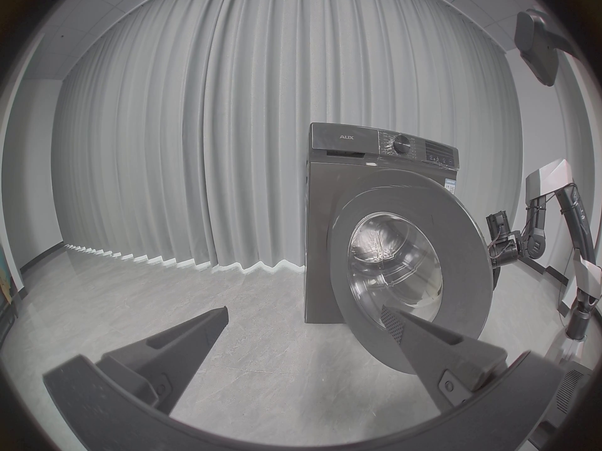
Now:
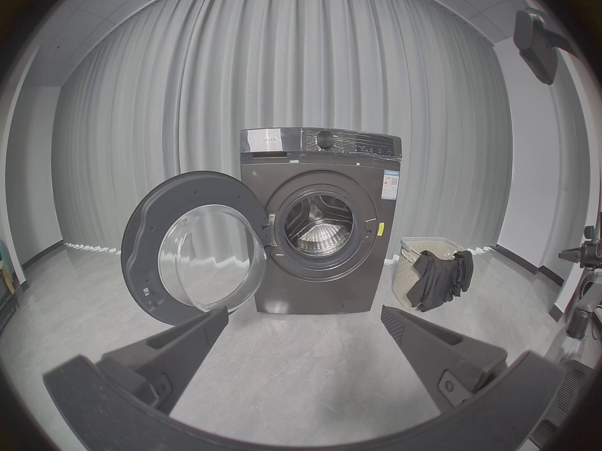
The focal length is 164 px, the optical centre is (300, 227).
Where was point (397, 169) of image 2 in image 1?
[454, 179]
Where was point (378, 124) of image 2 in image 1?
[413, 129]
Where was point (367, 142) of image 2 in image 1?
[434, 151]
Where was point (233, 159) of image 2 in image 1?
[267, 157]
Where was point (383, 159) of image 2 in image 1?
[446, 168]
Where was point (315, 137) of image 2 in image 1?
[392, 141]
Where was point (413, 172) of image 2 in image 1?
hidden
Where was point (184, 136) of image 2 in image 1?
[209, 128]
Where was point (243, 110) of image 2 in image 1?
[277, 104]
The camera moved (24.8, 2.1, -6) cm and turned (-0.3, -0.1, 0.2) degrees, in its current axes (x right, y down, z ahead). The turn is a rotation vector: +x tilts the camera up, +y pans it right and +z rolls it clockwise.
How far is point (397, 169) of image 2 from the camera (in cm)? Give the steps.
Match in image 1: (454, 179)
Lens distortion: too large to triangulate
Depth: about 54.3 cm
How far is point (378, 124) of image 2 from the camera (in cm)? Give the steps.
Match in image 1: (413, 129)
Lens distortion: too large to triangulate
Depth: about 94.3 cm
